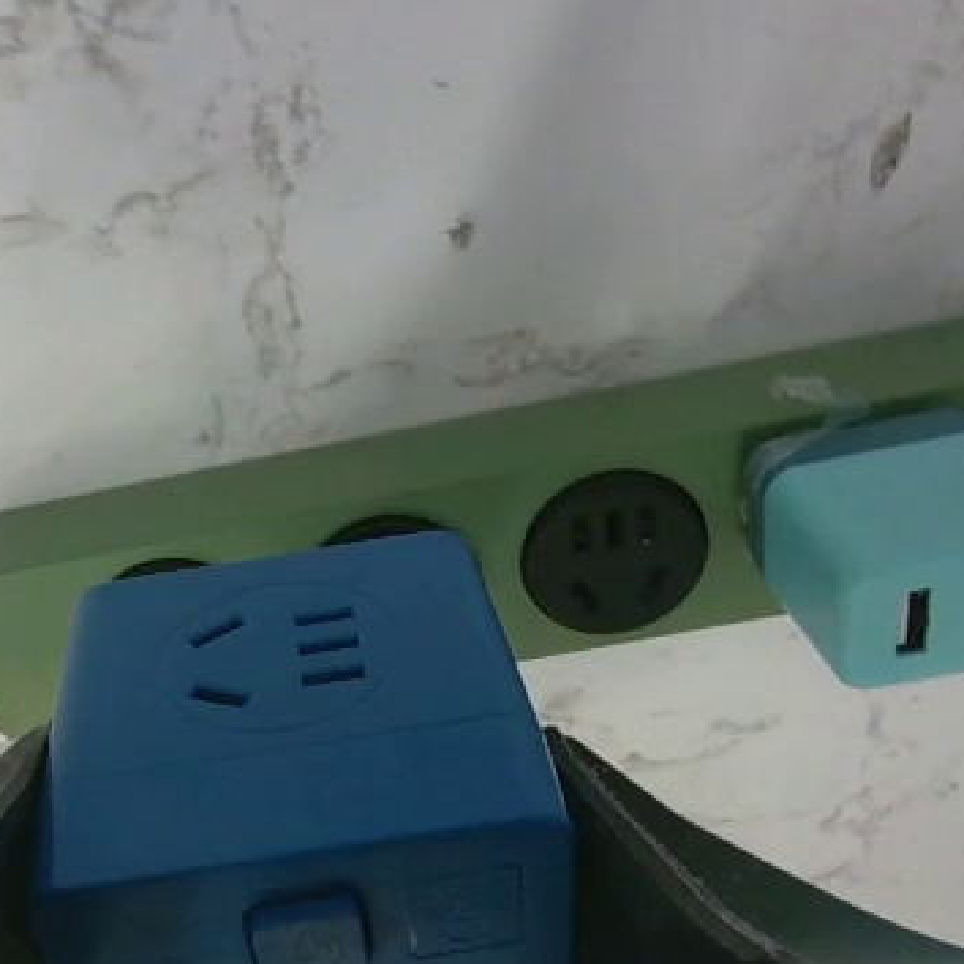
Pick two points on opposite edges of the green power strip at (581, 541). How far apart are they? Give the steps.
Real size ≈ 5.0 cm
Edge pixels: (557, 402), (600, 644)
Apparent size = √((600 − 557)² + (644 − 402)²) = 246 px
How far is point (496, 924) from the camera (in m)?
0.12
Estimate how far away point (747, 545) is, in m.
0.20
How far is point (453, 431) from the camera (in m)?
0.22
